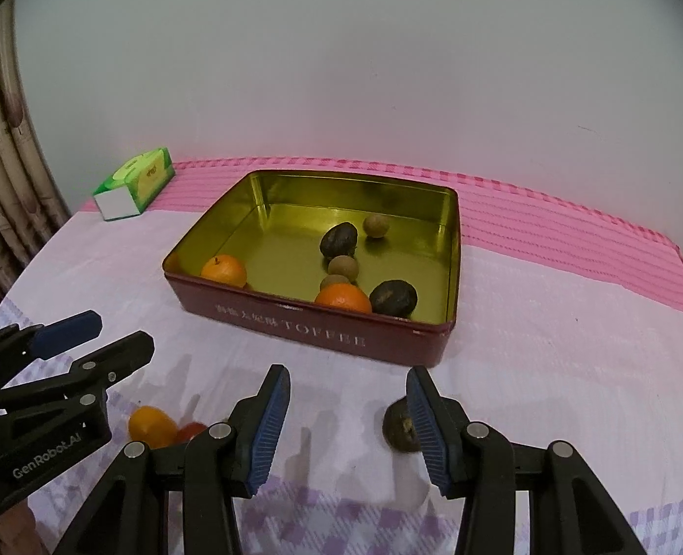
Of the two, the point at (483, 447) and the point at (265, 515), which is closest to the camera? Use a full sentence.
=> In the comparison between the point at (483, 447) and the point at (265, 515), the closer to the camera is the point at (483, 447).
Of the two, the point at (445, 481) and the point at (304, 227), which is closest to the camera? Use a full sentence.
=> In the comparison between the point at (445, 481) and the point at (304, 227), the closer to the camera is the point at (445, 481).
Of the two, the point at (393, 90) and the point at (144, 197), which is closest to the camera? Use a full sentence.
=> In the comparison between the point at (393, 90) and the point at (144, 197), the closer to the camera is the point at (393, 90).
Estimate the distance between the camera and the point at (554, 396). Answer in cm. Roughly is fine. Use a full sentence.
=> The depth of the point at (554, 396) is 17 cm.
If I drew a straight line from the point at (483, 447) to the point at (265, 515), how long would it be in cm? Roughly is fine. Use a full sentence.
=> The point at (265, 515) lies at a distance from the point at (483, 447) of about 15 cm.
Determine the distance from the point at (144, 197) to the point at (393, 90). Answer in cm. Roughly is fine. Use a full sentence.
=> A string stretched from the point at (144, 197) to the point at (393, 90) would measure 40 cm.
